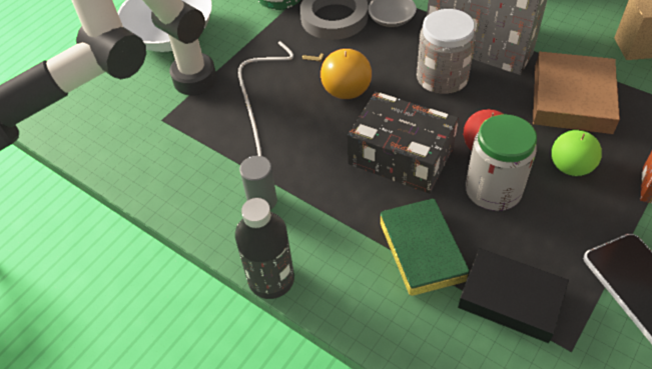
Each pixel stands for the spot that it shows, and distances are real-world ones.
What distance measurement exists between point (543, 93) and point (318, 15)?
0.40m

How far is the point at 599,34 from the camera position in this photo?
105.4 cm

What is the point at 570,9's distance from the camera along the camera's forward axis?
1.09 metres

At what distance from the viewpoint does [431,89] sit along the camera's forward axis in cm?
98.3

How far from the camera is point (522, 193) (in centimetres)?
84.8

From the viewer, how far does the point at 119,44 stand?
688 millimetres

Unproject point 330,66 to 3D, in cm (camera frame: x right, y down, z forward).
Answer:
(0.6, -17.4, 94.8)

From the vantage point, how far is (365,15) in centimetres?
107.8

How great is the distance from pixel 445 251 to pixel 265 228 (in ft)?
0.76

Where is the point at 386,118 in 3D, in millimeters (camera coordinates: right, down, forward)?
(81, -90, 879)

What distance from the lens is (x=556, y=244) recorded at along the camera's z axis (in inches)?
32.42

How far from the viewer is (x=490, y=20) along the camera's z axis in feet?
3.15

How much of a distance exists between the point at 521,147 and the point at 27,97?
56.8 cm

